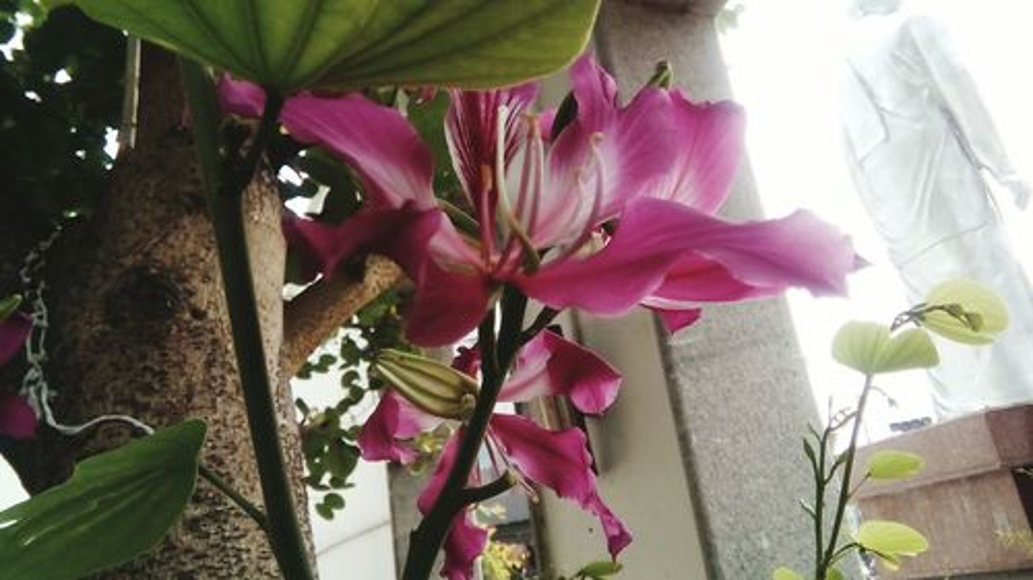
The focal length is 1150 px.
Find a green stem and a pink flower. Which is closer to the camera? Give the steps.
Green stem: pixel (248, 312), depth: about 21.9 cm
Pink flower: pixel (565, 207), depth: about 24.6 cm
Depths: 21.9 < 24.6
Answer: green stem
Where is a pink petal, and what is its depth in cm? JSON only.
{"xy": [705, 240], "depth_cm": 21.7}
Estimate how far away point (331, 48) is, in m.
0.212
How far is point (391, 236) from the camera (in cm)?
21.7
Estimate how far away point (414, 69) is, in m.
0.219
